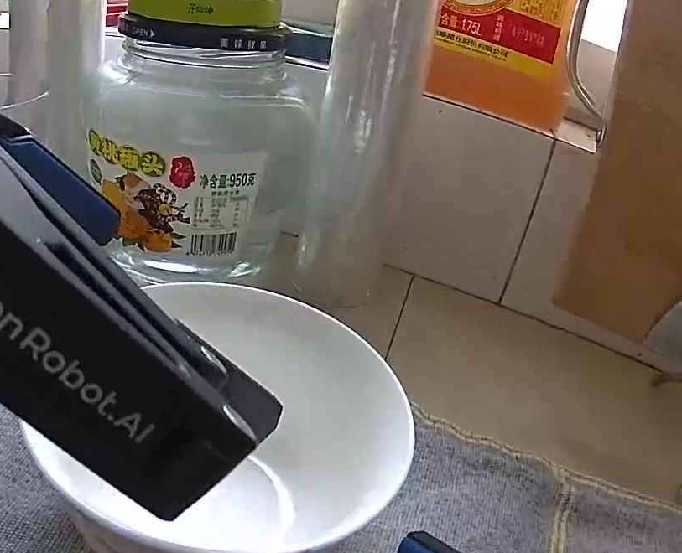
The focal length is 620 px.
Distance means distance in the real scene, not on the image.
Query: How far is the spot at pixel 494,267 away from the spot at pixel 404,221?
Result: approx. 5.9cm
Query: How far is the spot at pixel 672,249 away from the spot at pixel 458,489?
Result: approx. 14.2cm
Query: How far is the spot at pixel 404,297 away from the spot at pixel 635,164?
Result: approx. 15.2cm
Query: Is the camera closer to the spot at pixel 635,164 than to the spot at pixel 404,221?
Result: yes
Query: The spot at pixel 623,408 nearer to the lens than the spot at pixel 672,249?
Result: no
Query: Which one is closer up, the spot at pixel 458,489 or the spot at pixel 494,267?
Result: the spot at pixel 458,489
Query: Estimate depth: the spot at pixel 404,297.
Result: approx. 35.1cm
